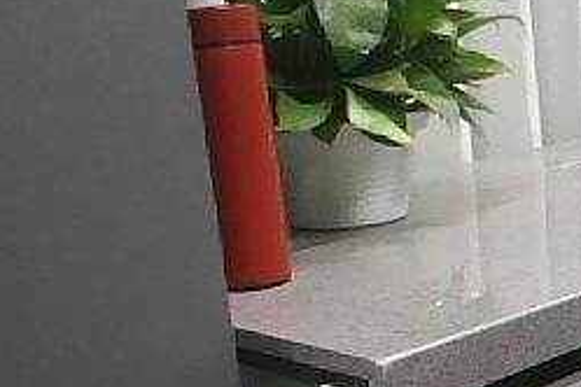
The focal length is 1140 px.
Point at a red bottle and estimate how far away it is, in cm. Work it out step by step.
Position in the image: (241, 143)
Endpoints: (223, 5), (262, 287)
Size in pixels = sqrt((262 - 223)**2 + (287 - 5)**2) = 285 px
Actual size ~ 22.6 cm
Depth = focal length * actual size / size in pixels = 1140 * 22.6 / 285 = 90.4 cm
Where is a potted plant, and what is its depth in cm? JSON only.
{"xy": [344, 24], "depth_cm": 102.9}
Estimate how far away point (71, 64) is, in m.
0.598
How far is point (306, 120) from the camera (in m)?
1.048
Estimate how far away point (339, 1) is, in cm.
105.2
